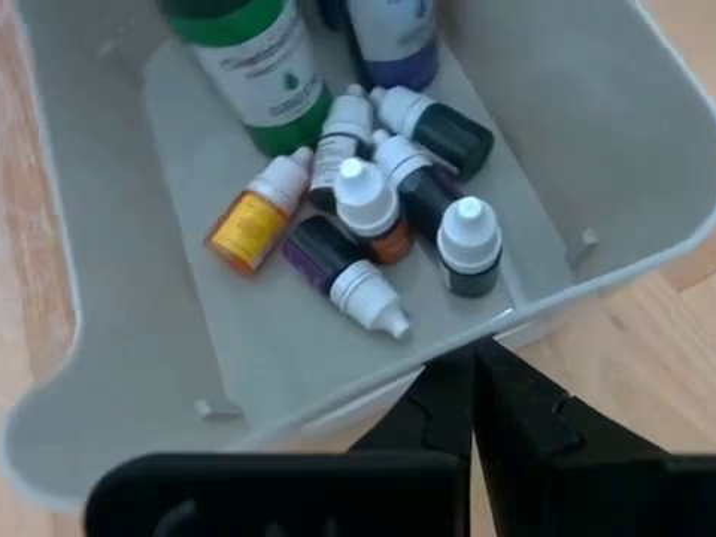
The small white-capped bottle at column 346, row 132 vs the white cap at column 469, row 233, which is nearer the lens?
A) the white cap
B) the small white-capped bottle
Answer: A
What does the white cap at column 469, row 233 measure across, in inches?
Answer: 0.7 inches
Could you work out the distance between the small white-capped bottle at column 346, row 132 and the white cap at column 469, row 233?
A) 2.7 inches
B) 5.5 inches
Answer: A
